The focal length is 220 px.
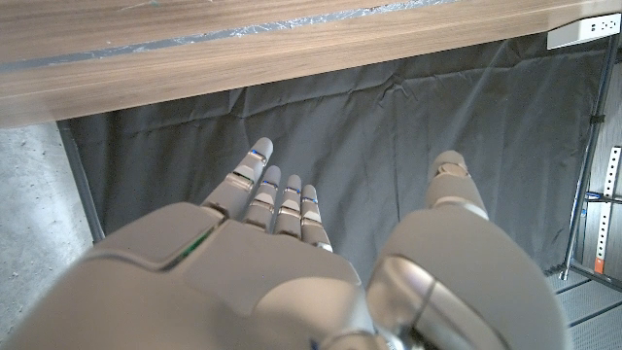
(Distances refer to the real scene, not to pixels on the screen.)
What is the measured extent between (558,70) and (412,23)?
0.726 meters

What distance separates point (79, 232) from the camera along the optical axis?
0.514 metres

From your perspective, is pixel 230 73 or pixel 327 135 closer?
pixel 230 73

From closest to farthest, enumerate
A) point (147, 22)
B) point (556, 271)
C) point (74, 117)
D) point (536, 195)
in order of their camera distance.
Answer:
point (147, 22) → point (74, 117) → point (536, 195) → point (556, 271)

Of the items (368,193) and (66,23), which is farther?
(368,193)

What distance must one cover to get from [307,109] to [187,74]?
0.888ft

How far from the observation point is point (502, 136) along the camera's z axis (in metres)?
0.693

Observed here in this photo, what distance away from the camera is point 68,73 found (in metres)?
0.253

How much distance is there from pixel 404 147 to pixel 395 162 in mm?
49

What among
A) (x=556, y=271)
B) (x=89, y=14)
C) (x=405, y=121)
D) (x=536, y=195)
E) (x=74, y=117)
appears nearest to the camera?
(x=89, y=14)

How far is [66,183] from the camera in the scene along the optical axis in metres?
0.490

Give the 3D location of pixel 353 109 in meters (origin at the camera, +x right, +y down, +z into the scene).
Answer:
(0.100, -0.177, 0.565)

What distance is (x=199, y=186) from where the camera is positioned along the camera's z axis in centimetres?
52.1

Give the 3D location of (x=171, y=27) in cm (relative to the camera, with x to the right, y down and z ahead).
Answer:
(-13.9, -13.8, 20.9)

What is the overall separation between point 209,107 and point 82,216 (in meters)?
0.383

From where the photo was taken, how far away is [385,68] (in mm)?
563

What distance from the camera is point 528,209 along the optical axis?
0.781 metres

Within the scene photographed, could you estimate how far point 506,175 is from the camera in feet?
2.386

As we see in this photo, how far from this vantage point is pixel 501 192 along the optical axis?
0.737 metres

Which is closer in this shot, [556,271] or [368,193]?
[368,193]

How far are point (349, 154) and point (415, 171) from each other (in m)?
0.218

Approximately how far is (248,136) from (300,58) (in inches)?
8.55

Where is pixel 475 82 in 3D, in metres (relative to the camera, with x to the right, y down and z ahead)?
(0.470, -0.272, 0.631)
